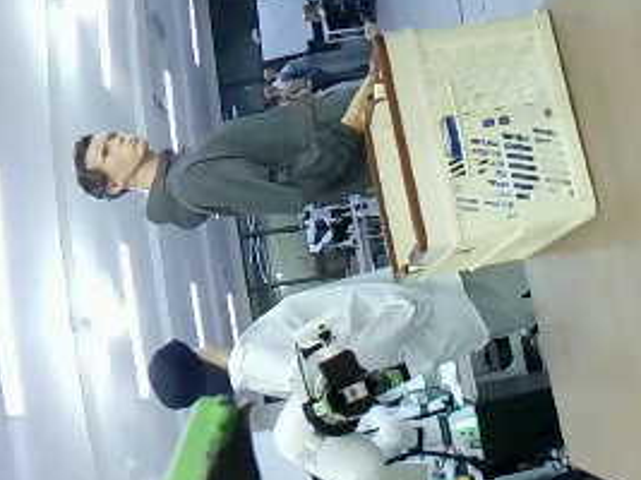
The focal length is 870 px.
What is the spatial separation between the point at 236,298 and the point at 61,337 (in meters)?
1.59

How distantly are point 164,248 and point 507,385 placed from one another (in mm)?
3163

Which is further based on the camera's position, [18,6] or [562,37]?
[18,6]

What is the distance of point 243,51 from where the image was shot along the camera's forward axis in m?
5.08

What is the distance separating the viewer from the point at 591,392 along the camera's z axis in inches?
42.15

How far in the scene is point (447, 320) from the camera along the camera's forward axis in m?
2.12

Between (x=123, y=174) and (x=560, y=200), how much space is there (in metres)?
1.51

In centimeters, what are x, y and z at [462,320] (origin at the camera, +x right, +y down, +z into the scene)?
(35.1, 20.4, 213.7)

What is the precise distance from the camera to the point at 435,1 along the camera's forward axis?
4.07 meters

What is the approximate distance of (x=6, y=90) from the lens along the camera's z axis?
3.95 m

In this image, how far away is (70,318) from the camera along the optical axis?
444.6 cm

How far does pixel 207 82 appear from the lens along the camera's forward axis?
5060 millimetres

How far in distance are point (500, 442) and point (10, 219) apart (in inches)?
92.95

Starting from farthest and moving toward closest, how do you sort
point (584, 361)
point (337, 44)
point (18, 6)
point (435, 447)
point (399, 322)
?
point (337, 44) > point (18, 6) > point (435, 447) > point (399, 322) > point (584, 361)

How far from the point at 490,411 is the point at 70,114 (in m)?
3.02

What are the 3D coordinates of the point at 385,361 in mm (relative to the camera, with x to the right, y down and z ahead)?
(154, 299, 2108)

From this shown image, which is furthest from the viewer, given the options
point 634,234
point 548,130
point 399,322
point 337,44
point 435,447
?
point 337,44

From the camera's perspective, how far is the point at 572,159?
90.4 cm

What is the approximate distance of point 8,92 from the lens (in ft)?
13.05

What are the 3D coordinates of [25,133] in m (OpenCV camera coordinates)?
(-1.506, -0.505, 4.178)

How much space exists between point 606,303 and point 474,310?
1217 millimetres

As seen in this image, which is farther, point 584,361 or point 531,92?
point 584,361
